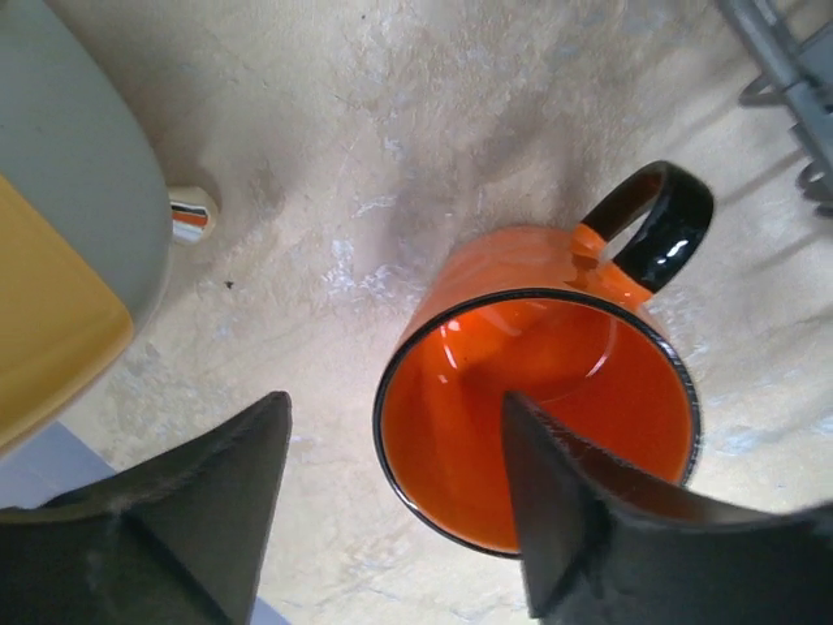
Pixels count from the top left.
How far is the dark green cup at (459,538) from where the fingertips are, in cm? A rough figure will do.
No dark green cup in view.
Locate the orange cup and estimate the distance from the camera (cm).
(586,378), 20 cm
